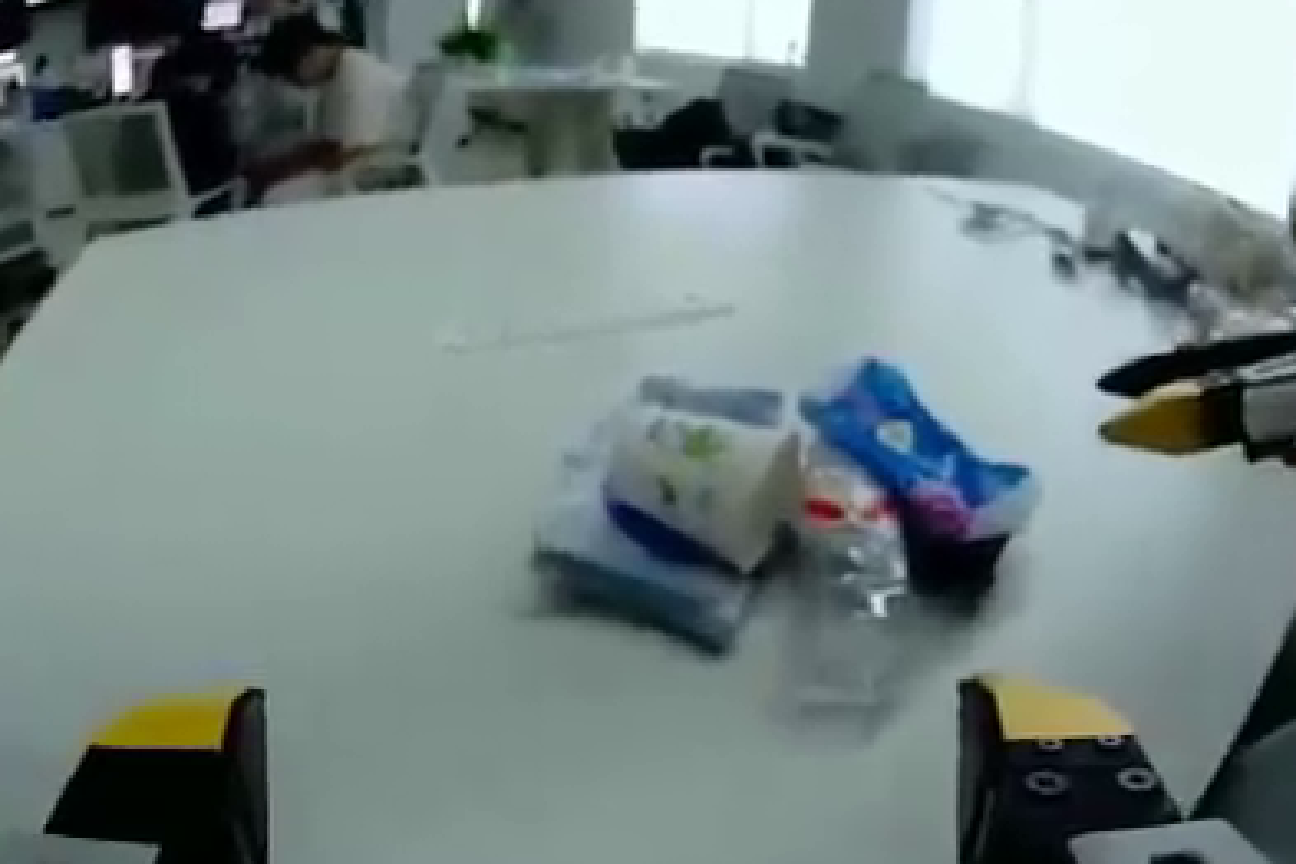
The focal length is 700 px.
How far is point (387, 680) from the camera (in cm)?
28.4
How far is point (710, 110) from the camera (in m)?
2.655
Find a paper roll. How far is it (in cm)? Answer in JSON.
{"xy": [707, 476], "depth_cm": 33.1}
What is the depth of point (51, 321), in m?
0.607
